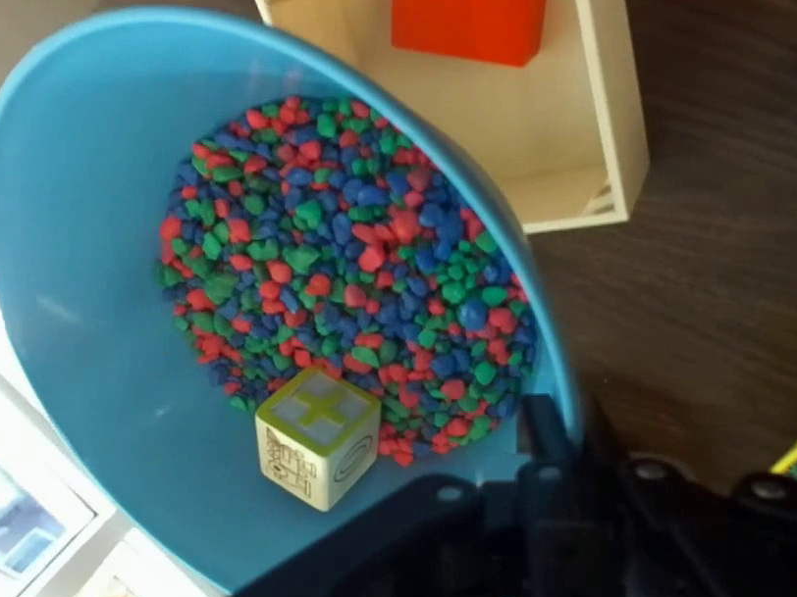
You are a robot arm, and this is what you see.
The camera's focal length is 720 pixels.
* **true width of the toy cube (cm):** 4.1
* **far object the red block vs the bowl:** red block
